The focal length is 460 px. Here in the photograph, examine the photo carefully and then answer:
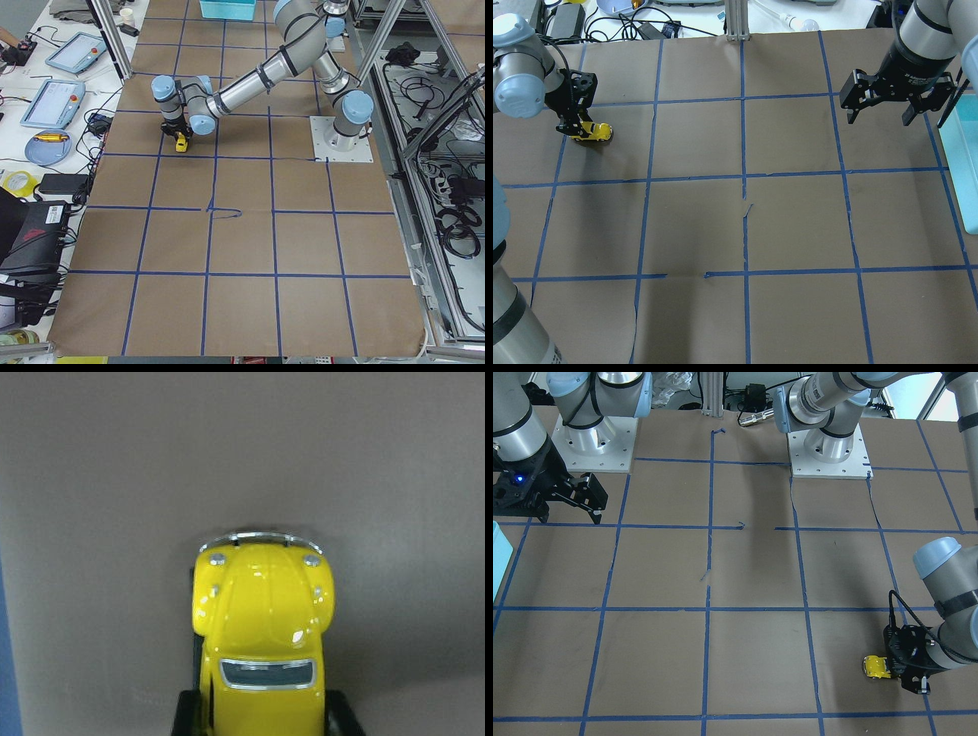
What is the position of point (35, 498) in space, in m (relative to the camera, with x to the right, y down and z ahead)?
(-0.073, -0.020, 0.158)

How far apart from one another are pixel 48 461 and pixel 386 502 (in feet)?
0.400

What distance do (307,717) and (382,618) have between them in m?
0.053

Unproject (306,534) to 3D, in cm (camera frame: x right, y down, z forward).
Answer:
(2.3, -0.7, 16.7)

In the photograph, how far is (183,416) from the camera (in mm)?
159

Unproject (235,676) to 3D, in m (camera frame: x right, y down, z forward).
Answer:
(-0.002, 0.038, 0.140)

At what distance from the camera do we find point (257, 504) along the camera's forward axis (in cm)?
16.4

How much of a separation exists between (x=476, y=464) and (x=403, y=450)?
0.028m

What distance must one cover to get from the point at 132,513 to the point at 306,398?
7.4 centimetres

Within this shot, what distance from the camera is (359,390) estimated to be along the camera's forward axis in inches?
6.42

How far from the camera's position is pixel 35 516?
0.159 meters

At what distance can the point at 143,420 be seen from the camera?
0.520ft

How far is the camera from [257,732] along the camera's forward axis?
137mm

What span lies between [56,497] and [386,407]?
122 mm

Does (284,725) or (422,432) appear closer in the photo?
(284,725)

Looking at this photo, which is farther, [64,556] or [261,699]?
[64,556]

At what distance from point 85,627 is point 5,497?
0.054 meters

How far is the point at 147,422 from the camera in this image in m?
0.159

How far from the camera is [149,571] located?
16.4 centimetres

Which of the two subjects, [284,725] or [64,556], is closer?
[284,725]

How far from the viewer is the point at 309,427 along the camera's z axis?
0.163 m
